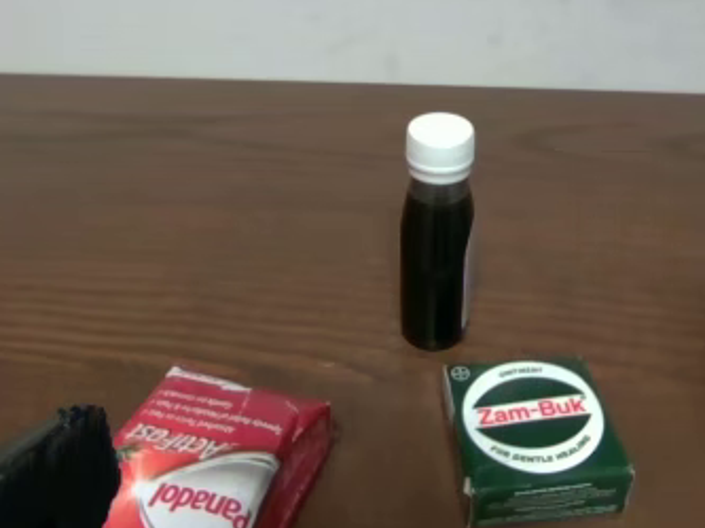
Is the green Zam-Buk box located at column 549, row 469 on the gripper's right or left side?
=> My answer: right.
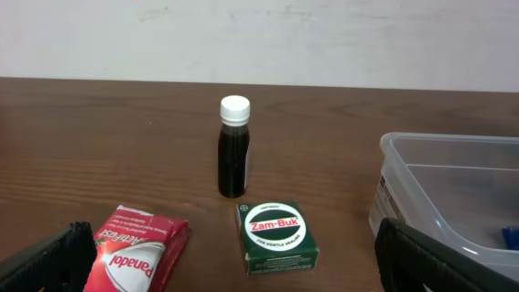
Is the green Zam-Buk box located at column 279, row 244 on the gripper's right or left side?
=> My answer: right.
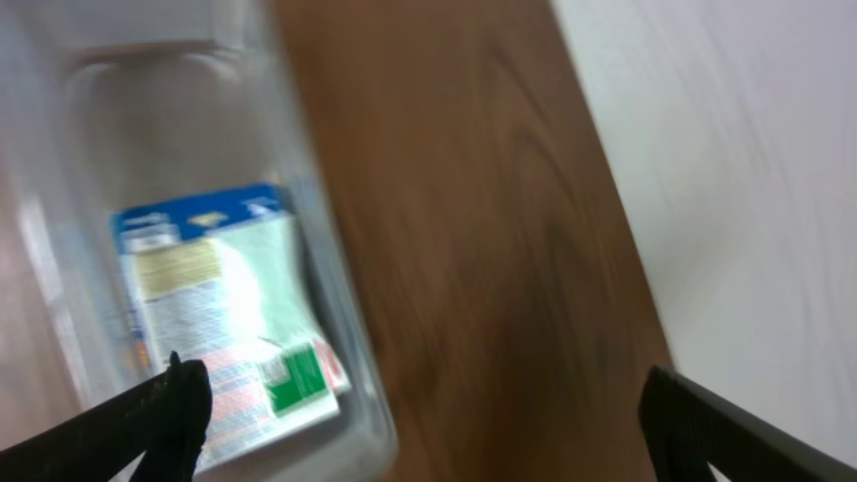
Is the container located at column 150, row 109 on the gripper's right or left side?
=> My answer: left.
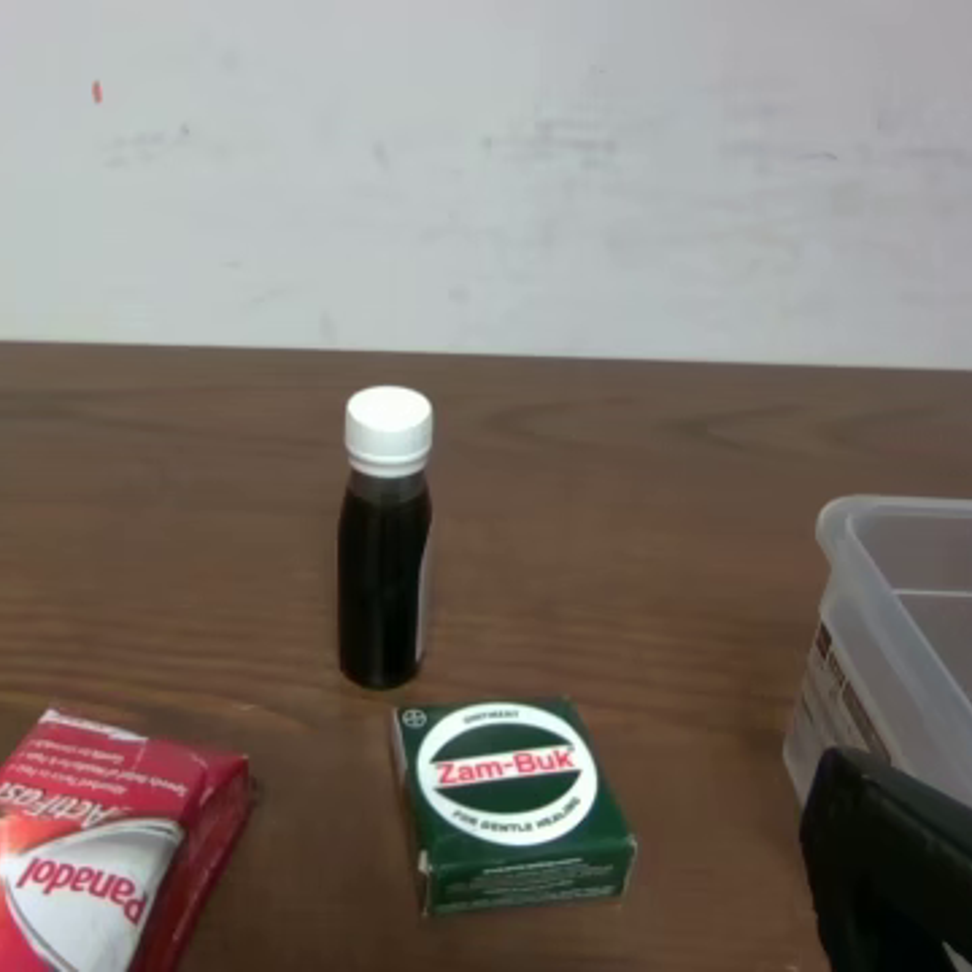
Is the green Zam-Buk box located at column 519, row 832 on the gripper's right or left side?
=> My answer: right.
